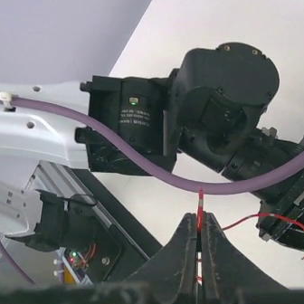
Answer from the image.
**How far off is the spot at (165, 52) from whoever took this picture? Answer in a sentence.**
The z-distance from the camera to the spot at (165, 52) is 700 millimeters.

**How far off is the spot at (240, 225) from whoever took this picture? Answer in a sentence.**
The z-distance from the camera to the spot at (240, 225) is 448 millimeters.

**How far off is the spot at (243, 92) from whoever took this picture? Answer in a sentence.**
The z-distance from the camera to the spot at (243, 92) is 243 millimeters.

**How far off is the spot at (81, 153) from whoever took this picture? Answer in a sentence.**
The z-distance from the camera to the spot at (81, 153) is 301 millimeters.

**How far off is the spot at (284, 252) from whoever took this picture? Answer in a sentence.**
The z-distance from the camera to the spot at (284, 252) is 391 millimeters.

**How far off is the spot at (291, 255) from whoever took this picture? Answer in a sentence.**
The z-distance from the camera to the spot at (291, 255) is 384 millimeters.

